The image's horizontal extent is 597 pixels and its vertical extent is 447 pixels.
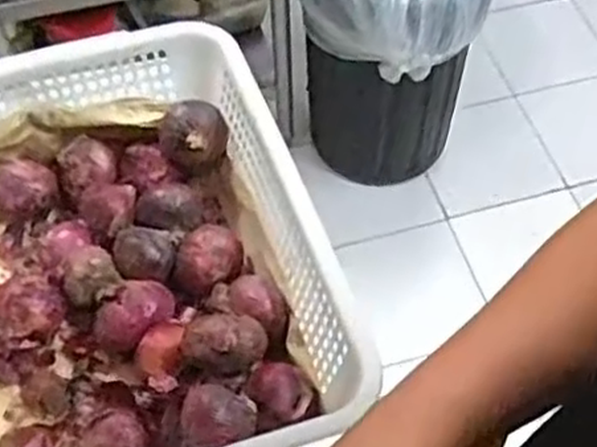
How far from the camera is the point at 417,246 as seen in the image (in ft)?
6.114

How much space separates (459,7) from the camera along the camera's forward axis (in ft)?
4.911

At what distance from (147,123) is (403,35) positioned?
2.902ft

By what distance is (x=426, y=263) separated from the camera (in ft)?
6.102

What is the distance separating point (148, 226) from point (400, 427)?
37.8 cm

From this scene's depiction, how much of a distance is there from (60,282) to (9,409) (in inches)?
4.04

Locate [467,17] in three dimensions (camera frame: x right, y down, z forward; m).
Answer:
(0.315, -0.380, 1.521)

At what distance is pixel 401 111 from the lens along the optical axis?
177.5cm

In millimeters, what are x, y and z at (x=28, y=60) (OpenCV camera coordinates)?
(-227, -138, 710)

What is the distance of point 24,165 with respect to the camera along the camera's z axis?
704mm

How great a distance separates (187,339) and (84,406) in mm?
112

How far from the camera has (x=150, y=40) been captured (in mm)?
711

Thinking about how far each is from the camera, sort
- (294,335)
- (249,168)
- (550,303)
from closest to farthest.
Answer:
(550,303) < (294,335) < (249,168)

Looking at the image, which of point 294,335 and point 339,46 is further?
point 339,46

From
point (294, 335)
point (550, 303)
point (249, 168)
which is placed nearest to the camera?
point (550, 303)

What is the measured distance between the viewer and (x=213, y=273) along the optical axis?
0.660 meters

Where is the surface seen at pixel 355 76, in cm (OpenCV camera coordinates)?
(11.9, -30.3, 169.6)

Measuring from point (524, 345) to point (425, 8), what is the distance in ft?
3.765

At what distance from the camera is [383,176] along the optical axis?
1.994 metres

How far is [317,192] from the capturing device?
2.014 m

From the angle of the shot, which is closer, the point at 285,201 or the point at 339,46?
the point at 285,201

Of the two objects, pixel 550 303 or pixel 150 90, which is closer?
pixel 550 303

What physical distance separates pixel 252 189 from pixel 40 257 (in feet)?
0.604
